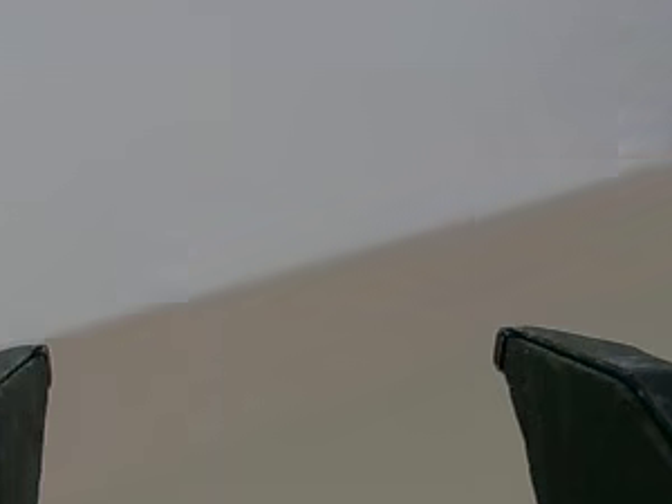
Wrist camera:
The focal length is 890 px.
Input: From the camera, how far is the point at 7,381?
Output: Approx. 8.1 centimeters.
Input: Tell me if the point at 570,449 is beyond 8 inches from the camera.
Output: No.
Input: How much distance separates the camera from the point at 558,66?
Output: Approx. 84.7 centimeters.
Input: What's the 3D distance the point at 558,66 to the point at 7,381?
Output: Approx. 81.9 centimeters.
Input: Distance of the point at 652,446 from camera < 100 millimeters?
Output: Yes.
